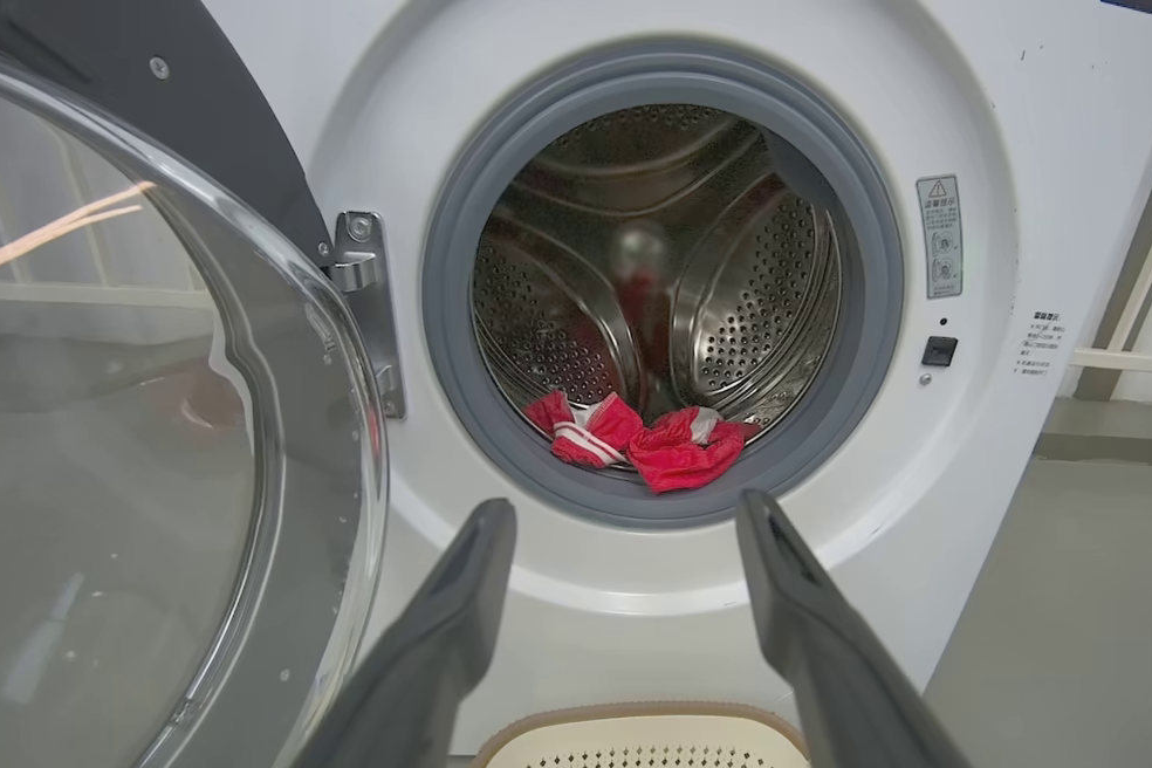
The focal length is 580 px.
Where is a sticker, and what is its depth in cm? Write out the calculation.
Pixel: (937, 189)
Endpoints: (936, 177), (948, 296)
Size in the image = sqrt((948 - 936)**2 + (296 - 177)**2) = 120 px
Real size ~ 8.0 cm
Distance from the camera = focal length * real size / size in the image = 580 * 8.0 / 120 = 38.7 cm
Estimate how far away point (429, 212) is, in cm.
34.8
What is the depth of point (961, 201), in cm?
36.5
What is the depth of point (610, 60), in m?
0.320
